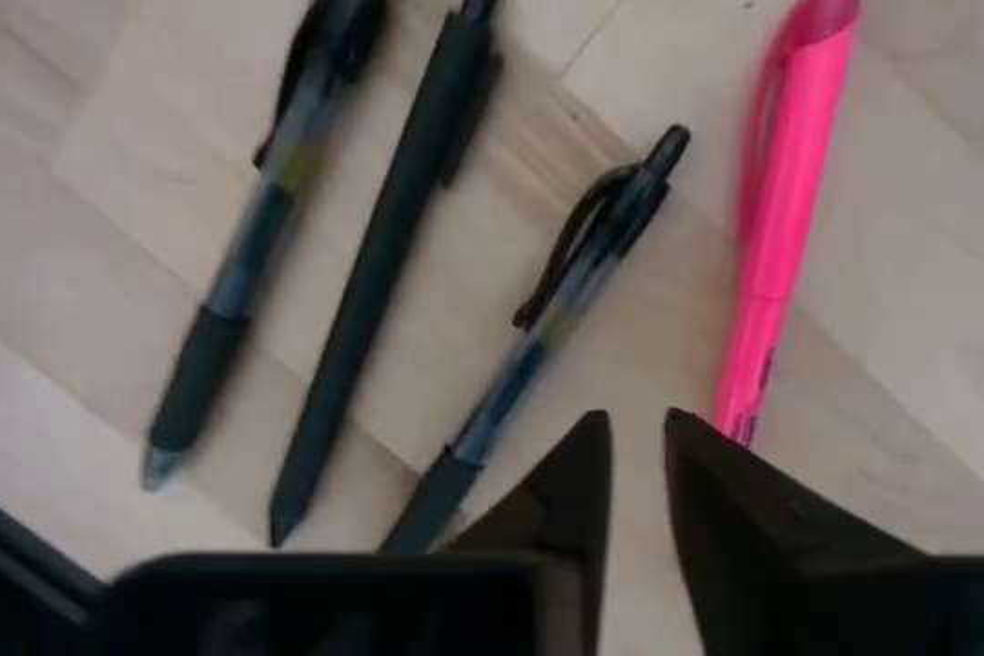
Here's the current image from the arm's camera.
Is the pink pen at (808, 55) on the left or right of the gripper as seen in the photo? Right for the pink pen at (808, 55).
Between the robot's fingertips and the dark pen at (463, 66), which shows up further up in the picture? The dark pen at (463, 66) is further up in the picture.
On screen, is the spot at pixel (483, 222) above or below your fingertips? In the photo, the spot at pixel (483, 222) is above the fingertips.
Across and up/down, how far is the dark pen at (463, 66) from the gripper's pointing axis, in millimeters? Shift 34 mm to the left and 64 mm up.
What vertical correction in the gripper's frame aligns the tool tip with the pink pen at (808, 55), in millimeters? It's 66 mm up.
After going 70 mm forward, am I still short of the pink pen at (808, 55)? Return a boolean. False
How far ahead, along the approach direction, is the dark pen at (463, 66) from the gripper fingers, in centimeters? 3.4 cm or so.
